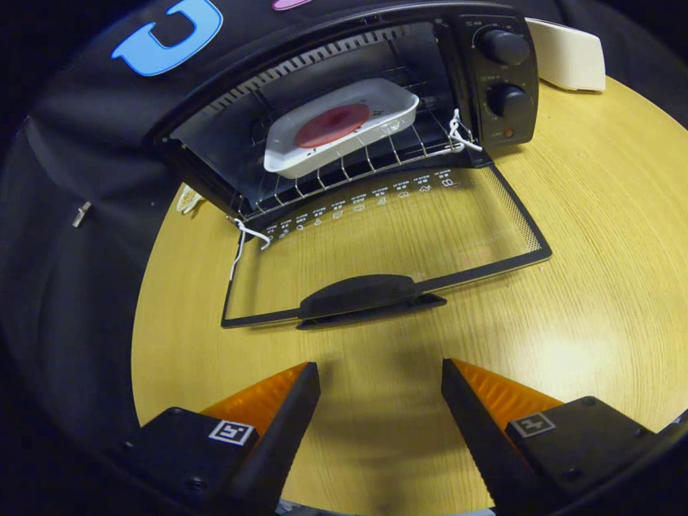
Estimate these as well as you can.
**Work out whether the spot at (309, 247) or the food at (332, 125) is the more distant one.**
The spot at (309, 247) is further.

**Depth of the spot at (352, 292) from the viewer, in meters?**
About 0.193 meters from the camera.

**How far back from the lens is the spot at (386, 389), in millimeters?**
Close to 185 millimeters.

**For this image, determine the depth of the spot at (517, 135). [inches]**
It's about 7.5 inches away.

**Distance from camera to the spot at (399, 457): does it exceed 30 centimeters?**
nope

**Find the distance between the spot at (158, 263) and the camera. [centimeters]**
Its depth is about 46.9 centimeters.

